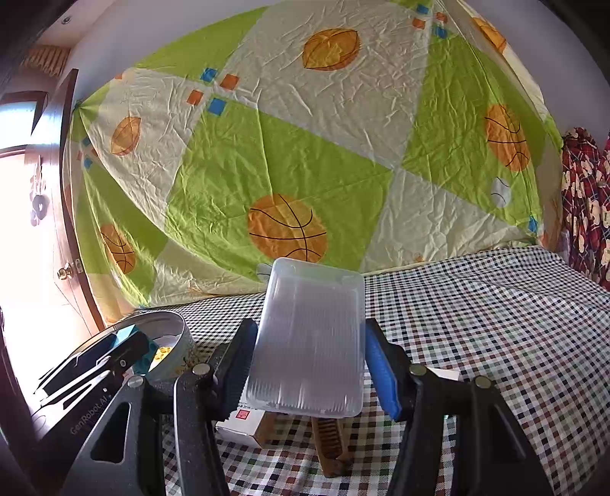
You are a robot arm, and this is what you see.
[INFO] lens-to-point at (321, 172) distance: 42 centimetres
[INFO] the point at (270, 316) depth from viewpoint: 11 centimetres
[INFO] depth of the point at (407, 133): 37 centimetres
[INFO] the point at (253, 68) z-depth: 36 centimetres
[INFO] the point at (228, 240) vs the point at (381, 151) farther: the point at (228, 240)
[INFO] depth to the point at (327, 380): 9 centimetres
